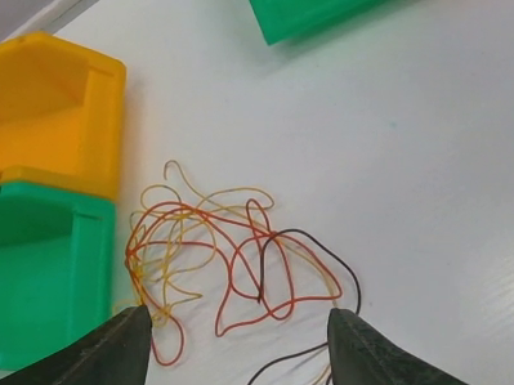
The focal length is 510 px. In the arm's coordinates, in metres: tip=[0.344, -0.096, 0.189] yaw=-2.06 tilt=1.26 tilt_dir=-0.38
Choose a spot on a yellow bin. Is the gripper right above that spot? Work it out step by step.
Yellow bin: pixel (19, 110)
Spot straight below the gripper: (341, 383)
Gap right in the picture ≈ -0.259 m
Gap up in the picture ≈ 0.239 m
Picture right, in the arm's axes = (cos(yaw), sin(yaw)) = (cos(-2.06), sin(-2.06)) = (-0.470, -0.883)
Picture up, in the arm's axes = (-sin(yaw), cos(yaw)) = (0.883, -0.470)
Move = gap right · picture right + gap up · picture up = -0.259 · (-0.470, -0.883) + 0.239 · (0.883, -0.470) = (0.333, 0.116) m
New position = tip + move = (0.344, -0.096) + (0.333, 0.116) = (0.677, 0.020) m
Length of the move = √(0.333² + 0.116²) = 0.353 m
Lined up (within 0.02 m)? 0.353 ≥ 0.02, so no
